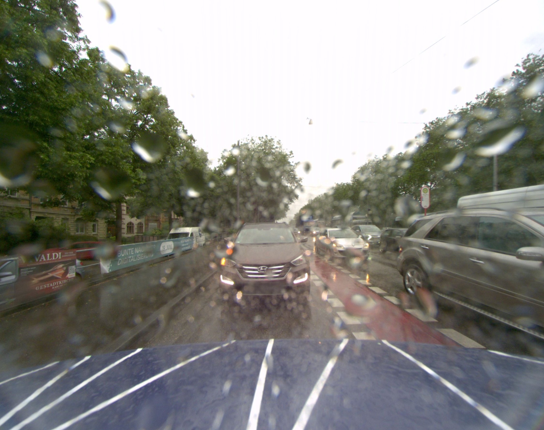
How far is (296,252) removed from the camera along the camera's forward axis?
4752mm

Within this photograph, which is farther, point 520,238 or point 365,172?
point 365,172

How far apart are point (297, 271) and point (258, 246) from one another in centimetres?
236

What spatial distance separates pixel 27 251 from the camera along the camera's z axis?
1736 centimetres

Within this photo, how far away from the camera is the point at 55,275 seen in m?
4.55

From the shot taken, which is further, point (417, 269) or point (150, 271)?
point (150, 271)

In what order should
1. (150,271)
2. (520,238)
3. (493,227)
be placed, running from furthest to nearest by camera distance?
1. (150,271)
2. (493,227)
3. (520,238)

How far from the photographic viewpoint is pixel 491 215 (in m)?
6.08

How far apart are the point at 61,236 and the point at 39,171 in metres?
16.9

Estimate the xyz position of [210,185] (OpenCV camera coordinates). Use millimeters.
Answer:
(-8961, -4123, 32243)

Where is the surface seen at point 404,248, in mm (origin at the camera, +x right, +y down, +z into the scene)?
(2865, 727, 4719)

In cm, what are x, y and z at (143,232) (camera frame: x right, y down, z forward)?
(-2712, 368, 4621)

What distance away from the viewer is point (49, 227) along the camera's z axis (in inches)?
737

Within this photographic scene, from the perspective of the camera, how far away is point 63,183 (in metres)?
8.31

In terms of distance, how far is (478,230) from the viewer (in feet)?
10.5

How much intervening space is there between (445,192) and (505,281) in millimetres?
42009

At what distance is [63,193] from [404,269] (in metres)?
12.3

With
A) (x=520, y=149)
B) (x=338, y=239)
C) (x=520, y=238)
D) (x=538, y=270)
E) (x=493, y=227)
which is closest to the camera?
(x=538, y=270)

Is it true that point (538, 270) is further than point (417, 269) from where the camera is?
No

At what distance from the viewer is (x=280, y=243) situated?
18.8ft

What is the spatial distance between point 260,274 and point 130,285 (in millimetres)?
4353

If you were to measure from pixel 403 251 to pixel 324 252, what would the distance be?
594cm

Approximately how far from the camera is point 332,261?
31.8 ft
